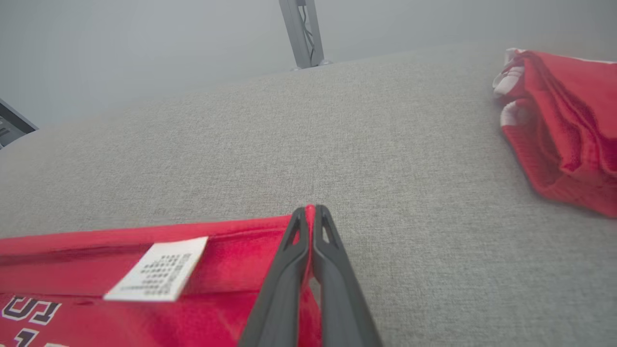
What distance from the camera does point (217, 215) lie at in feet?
0.584

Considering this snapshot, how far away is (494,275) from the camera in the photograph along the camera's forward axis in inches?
4.75

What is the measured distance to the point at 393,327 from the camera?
0.384 ft

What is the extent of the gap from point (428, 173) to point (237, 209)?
139 mm

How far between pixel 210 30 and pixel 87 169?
431 millimetres

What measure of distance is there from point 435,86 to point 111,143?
37.8 centimetres

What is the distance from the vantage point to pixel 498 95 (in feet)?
0.611

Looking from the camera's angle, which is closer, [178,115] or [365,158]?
[365,158]

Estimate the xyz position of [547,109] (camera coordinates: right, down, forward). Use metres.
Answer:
(0.137, -0.048, 0.131)

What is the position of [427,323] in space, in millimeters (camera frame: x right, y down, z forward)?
(58, 64, 115)

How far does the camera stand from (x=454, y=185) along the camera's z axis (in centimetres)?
15.4

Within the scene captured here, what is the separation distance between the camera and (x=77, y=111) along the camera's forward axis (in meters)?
0.719

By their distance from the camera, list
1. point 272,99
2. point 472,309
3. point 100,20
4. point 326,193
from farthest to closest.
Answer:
point 100,20
point 272,99
point 326,193
point 472,309

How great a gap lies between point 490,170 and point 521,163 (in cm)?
1.8

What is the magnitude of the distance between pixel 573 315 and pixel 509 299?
0.090ft

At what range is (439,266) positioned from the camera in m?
0.128

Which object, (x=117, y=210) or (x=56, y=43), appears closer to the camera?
(x=117, y=210)

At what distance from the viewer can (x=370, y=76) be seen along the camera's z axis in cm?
26.2

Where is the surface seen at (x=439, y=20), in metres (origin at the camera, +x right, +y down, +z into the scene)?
(0.266, -0.353, 0.473)

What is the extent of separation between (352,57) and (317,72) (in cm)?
31.3

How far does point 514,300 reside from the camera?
4.45 inches

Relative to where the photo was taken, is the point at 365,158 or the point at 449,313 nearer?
the point at 449,313

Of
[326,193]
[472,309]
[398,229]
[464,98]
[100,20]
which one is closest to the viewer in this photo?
[472,309]
